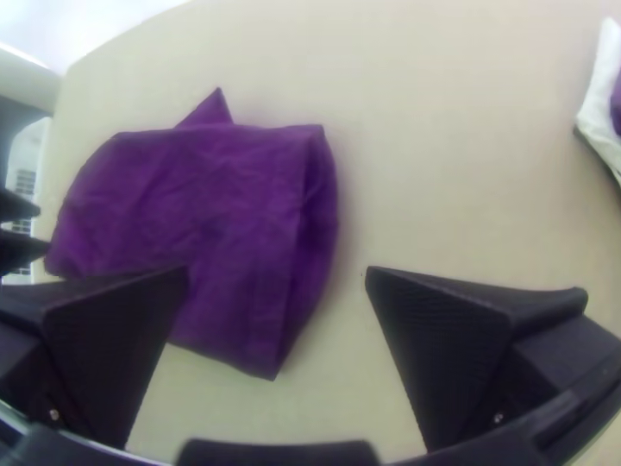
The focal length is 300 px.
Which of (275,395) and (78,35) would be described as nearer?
(275,395)

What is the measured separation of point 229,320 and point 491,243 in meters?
0.211

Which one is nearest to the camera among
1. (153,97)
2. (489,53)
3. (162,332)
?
(162,332)

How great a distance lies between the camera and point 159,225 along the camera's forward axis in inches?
8.47

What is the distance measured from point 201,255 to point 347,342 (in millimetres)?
140

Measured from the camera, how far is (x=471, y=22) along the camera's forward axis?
0.664ft

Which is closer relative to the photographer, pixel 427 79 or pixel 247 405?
pixel 427 79

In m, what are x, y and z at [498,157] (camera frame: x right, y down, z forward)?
(0.158, -0.056, 0.204)

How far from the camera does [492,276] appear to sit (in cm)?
20.6

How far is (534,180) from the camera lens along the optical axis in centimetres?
19.3

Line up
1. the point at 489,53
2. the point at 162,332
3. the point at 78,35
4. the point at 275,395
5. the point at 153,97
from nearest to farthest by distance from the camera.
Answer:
the point at 162,332 < the point at 489,53 < the point at 275,395 < the point at 153,97 < the point at 78,35

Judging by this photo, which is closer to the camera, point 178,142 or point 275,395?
point 178,142

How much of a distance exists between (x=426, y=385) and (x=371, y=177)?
7.35 inches

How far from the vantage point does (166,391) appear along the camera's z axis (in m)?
0.304

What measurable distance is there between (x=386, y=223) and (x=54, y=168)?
1.958 ft

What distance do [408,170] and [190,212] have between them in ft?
0.575

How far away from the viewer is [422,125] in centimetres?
22.4

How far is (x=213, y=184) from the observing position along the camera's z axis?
0.207m

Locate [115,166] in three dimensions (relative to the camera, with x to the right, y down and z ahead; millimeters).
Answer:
(-180, -57, 226)

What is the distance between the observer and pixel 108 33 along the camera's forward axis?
0.474m

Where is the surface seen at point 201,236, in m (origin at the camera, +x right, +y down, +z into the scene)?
(-0.081, 0.004, 0.210)

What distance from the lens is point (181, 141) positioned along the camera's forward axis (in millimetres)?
209
